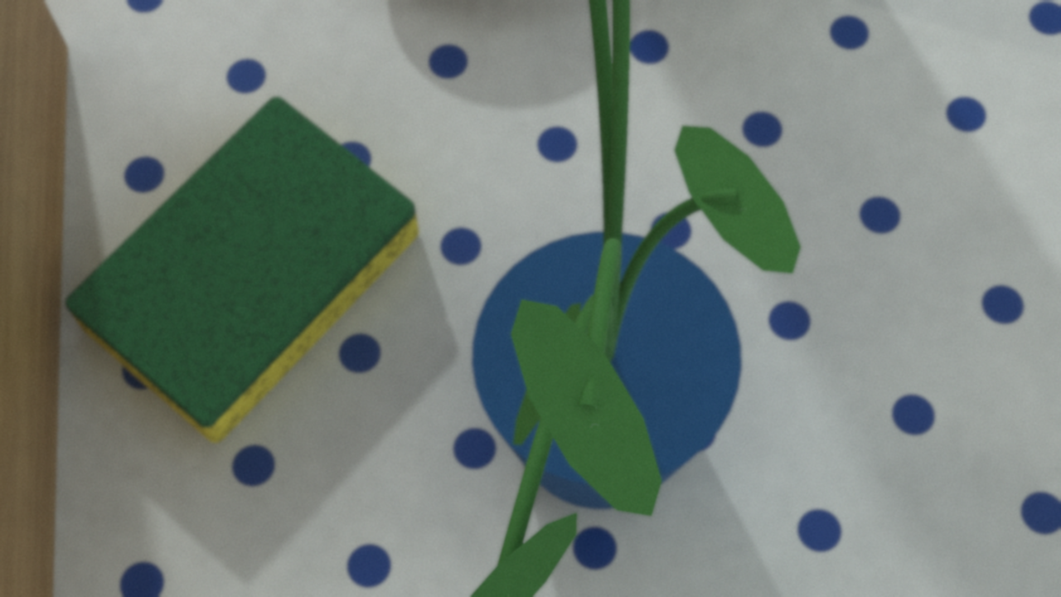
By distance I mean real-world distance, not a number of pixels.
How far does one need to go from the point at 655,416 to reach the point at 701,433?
0.015 metres

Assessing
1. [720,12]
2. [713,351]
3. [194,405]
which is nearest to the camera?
[713,351]

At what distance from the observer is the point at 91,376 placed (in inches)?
24.55

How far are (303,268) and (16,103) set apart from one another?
0.370ft

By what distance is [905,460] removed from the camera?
0.609m

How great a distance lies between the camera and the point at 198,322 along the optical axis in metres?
0.604

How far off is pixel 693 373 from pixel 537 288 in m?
0.057

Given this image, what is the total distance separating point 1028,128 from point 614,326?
0.761ft

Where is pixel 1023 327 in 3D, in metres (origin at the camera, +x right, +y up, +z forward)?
(0.178, -0.011, 0.628)

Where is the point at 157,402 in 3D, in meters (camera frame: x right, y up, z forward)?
(-0.134, -0.037, 0.620)

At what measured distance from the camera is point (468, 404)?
2.029ft

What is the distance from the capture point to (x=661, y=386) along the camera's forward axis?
0.540 meters

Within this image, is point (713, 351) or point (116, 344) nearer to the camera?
point (713, 351)

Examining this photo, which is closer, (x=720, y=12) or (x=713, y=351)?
(x=713, y=351)

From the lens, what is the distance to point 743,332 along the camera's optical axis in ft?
2.060

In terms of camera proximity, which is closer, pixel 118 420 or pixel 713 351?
pixel 713 351

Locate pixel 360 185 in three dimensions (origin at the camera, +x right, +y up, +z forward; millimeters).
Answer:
(-61, 41, 623)

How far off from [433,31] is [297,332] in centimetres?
14.3

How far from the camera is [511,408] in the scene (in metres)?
0.538

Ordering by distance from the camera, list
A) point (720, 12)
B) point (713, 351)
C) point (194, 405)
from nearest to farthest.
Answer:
point (713, 351) → point (194, 405) → point (720, 12)

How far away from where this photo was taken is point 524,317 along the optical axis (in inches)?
13.56

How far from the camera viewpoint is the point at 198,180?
62.5 cm

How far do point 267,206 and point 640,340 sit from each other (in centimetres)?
15.6
